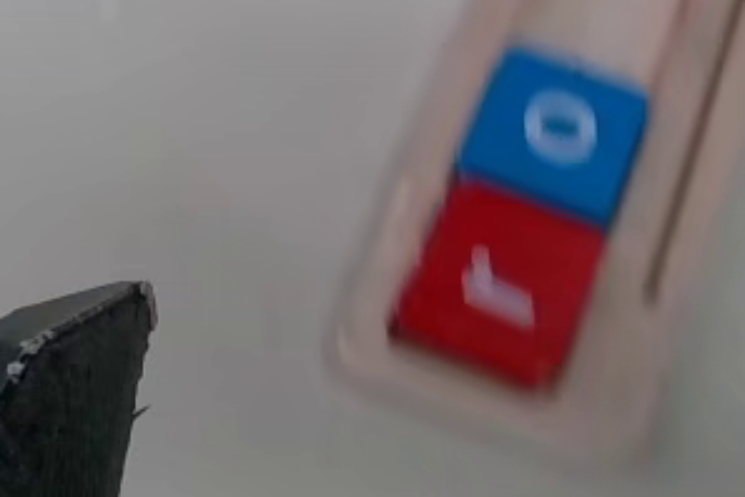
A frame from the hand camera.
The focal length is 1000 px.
The real-world width of the red block is close to 3.1cm.
The distance from the camera to the red block is 17.9cm.
